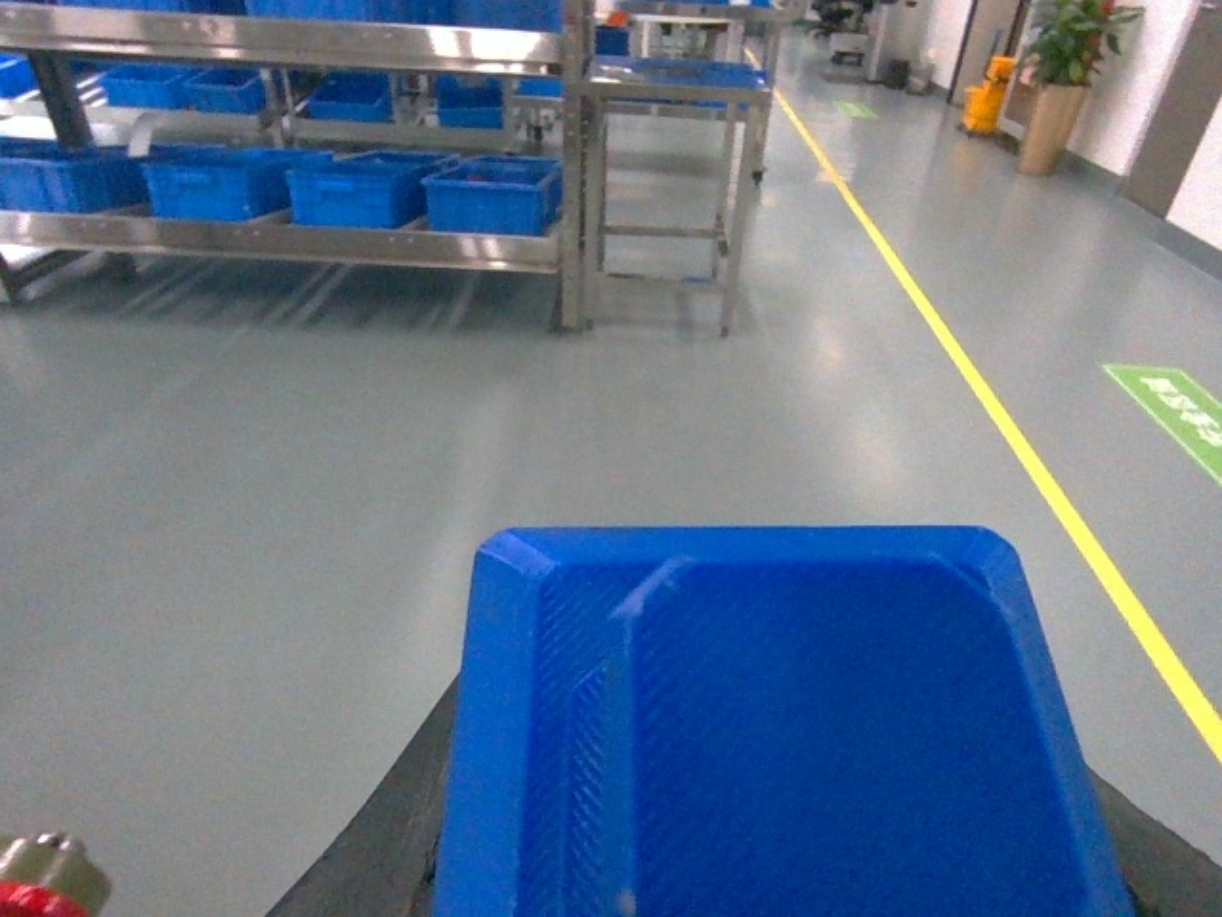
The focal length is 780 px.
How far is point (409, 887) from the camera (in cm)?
6.2
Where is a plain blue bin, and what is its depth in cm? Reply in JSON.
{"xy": [718, 721], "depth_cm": 6.2}
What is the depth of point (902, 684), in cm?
6.3
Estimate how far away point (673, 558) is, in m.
0.066
